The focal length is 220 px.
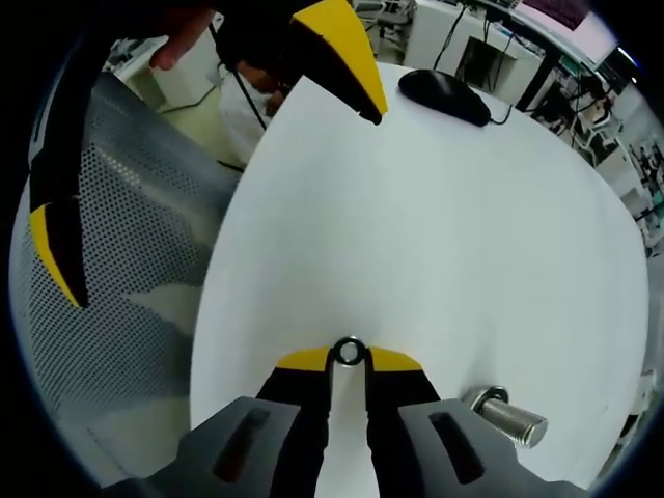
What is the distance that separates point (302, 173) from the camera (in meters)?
0.160

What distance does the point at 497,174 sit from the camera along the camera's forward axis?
162 millimetres

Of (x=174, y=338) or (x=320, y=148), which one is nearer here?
(x=174, y=338)

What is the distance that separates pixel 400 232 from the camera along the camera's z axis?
145 millimetres

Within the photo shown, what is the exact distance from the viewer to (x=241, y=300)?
13.4 cm

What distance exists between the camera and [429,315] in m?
0.129

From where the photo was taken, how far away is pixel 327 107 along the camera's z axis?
0.606 ft

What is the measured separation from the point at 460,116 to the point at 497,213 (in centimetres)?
11.9

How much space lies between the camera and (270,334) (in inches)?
5.01

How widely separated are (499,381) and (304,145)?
24.7 cm

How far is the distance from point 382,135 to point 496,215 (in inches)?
4.76

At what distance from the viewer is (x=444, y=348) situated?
123 millimetres

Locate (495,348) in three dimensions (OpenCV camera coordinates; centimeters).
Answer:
(11.4, 6.9, 12.0)

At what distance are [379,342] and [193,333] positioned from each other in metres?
0.137

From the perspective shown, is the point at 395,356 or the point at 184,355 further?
the point at 184,355

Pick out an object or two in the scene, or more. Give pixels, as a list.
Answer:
- bolt (513, 420)

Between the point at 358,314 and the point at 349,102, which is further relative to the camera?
the point at 358,314

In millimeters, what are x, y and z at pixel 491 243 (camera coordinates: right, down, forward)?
(118, -8, 143)
